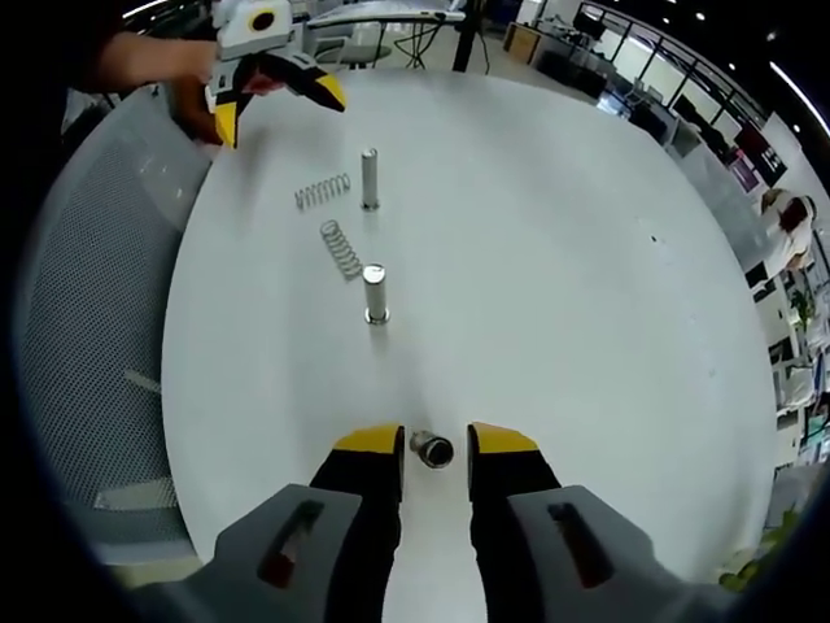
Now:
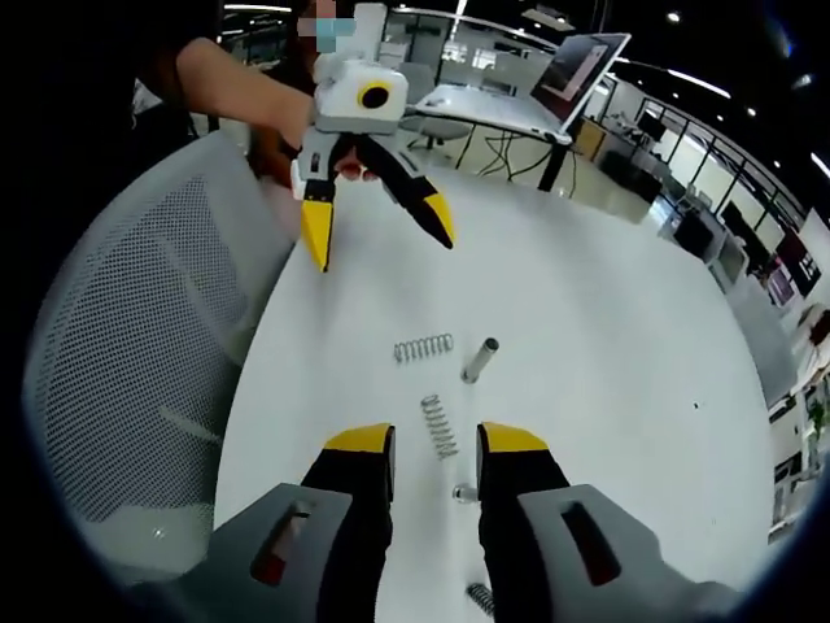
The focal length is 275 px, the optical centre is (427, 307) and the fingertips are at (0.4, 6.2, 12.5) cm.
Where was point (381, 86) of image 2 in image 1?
[267, 11]
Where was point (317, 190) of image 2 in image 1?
[225, 99]
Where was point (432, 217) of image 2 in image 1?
[324, 92]
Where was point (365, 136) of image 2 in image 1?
[262, 53]
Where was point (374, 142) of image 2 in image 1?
[271, 55]
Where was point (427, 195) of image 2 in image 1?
[318, 77]
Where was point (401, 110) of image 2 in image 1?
[288, 25]
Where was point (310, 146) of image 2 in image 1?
[217, 72]
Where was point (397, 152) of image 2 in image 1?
[291, 56]
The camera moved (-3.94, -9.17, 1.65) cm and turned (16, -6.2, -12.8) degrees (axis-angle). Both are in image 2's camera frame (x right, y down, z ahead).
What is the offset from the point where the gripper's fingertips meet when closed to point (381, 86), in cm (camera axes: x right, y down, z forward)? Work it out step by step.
Same point in image 1: (267, 11)
Lens distortion: too large to triangulate
Estimated depth ~ 15.9 cm
Right of the camera ~ -3.5 cm
Down from the camera ~ -17.0 cm
Offset = (right, down, depth) - fingertips = (-3.5, -17.0, 15.9) - (0.4, 6.2, 12.5) = (-3.9, -23.2, 3.4) cm
Between the fingers? no
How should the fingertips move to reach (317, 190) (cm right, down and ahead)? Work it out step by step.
Same point in image 1: (225, 99)
Lens distortion: too large to triangulate
Estimated depth ~ 16.8 cm
Right of the camera ~ -7.7 cm
Down from the camera ~ -8.2 cm
Offset = (right, down, depth) - fingertips = (-7.7, -8.2, 16.8) - (0.4, 6.2, 12.5) = (-8.1, -14.4, 4.3) cm
Between the fingers? no
